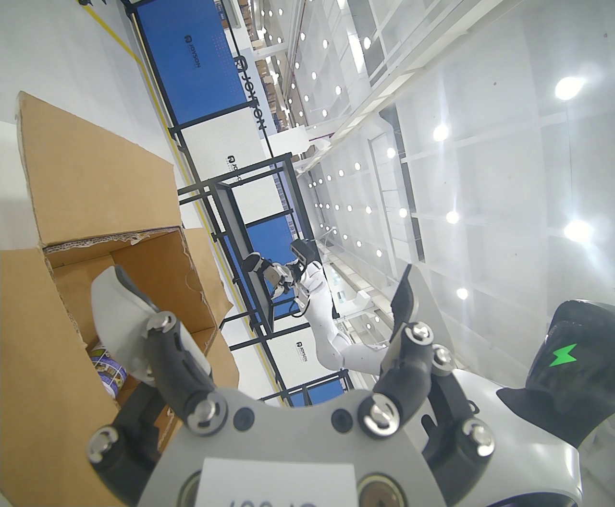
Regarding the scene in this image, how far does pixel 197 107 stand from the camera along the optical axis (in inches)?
106.80

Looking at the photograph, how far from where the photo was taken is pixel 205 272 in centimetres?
52.1

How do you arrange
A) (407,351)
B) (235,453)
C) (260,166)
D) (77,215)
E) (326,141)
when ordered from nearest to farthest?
(235,453) → (407,351) → (77,215) → (260,166) → (326,141)

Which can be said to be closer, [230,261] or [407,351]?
[407,351]

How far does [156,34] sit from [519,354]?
7.590 m

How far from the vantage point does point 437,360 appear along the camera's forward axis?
0.084m

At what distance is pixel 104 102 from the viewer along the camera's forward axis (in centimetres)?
160.0

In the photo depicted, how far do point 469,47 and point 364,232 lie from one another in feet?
14.388

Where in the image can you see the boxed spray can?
(110, 373)

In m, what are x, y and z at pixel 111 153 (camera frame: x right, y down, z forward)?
(-0.209, -0.119, 0.251)

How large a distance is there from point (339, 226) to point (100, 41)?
6.391 m

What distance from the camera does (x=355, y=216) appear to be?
6.873 metres

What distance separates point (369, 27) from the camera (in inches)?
159.05

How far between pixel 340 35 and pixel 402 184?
134.01 inches

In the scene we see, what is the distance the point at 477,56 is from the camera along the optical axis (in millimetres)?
3282

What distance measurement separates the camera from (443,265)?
4.981 m

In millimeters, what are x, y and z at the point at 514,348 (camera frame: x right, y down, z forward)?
(4258, 1748, 4144)

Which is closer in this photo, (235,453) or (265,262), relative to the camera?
(235,453)
